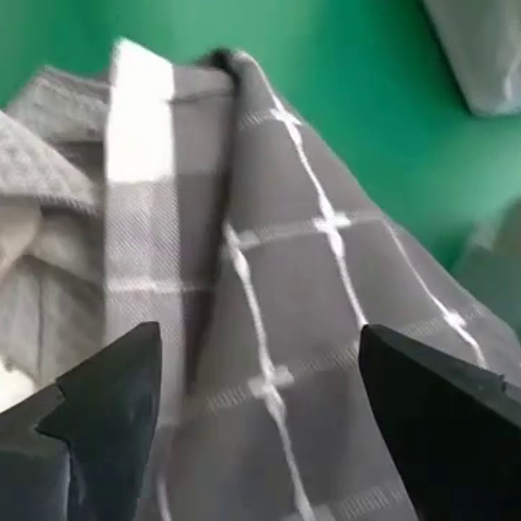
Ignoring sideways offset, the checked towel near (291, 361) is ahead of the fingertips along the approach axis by 0.6 cm.
